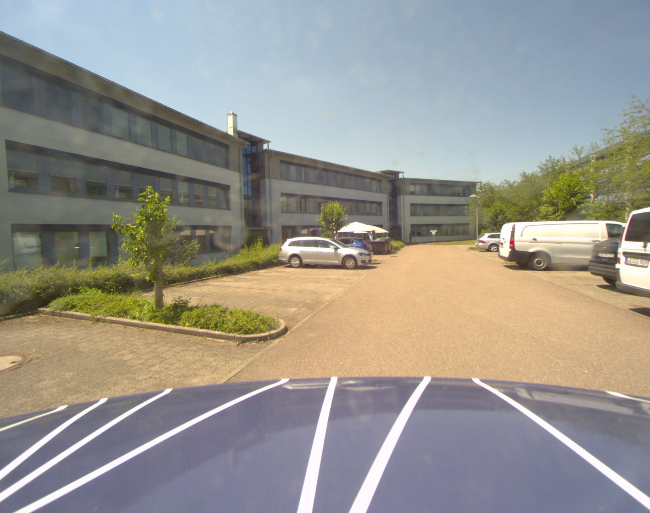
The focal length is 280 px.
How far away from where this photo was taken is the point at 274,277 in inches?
441

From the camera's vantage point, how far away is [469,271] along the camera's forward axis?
37.4 ft

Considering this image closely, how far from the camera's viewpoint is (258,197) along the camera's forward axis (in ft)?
85.3

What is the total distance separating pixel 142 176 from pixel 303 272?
36.6 ft

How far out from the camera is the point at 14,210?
36.2ft

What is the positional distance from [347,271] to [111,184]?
1274cm

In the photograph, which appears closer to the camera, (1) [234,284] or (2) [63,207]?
(1) [234,284]

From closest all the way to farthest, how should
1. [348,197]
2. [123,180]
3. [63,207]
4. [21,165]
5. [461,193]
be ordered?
1. [21,165]
2. [63,207]
3. [123,180]
4. [348,197]
5. [461,193]

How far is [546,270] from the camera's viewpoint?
10894 millimetres

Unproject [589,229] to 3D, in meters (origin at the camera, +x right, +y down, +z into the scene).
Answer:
(9.51, -0.97, 9.51)

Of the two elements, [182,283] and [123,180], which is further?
[123,180]

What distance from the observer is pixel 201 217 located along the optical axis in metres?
19.4

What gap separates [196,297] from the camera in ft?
25.2

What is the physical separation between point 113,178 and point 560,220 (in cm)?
2148

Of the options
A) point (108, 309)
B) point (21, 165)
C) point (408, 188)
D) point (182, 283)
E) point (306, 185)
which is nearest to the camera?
point (108, 309)

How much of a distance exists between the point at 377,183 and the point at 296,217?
15.4 metres

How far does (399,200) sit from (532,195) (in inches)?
651

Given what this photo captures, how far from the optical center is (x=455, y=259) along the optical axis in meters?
16.4

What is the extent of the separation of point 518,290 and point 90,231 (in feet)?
57.7

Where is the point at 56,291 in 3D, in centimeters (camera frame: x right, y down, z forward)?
(-564, 71, 607)

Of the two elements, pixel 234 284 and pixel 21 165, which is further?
pixel 21 165

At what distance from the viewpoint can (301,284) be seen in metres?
9.71

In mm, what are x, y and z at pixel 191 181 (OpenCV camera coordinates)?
(-8893, -5052, 18472)
